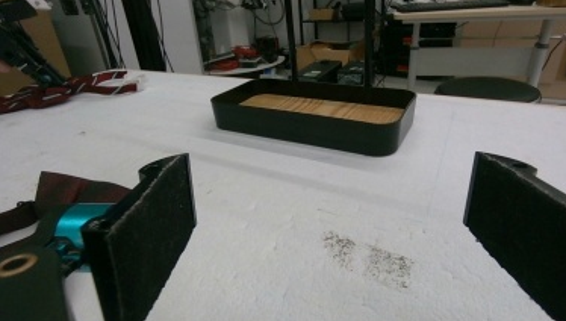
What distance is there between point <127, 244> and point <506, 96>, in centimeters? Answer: I get 118.9 cm.
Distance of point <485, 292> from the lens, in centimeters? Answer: 14.8 cm or so.
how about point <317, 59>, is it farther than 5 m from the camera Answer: no
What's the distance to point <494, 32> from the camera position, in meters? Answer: About 1.967 m from the camera.
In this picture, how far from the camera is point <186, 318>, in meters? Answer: Somewhere near 0.153 m.
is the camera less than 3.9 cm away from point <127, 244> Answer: no
